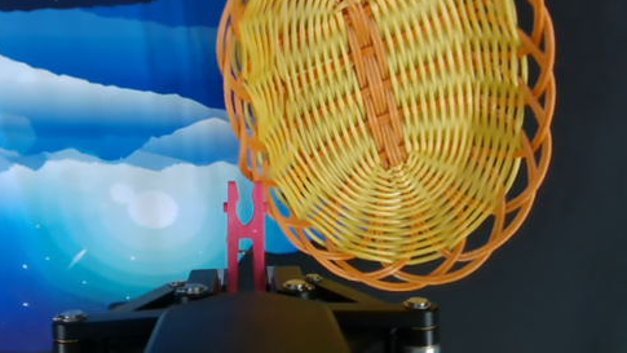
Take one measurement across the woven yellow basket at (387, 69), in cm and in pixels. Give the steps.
Real size ≈ 15.1 cm
Edges: (225, 89), (553, 89)
Size in the image = 553 - 225 = 328 px
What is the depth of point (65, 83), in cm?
30.5
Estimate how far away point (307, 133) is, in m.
0.313
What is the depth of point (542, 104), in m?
0.332
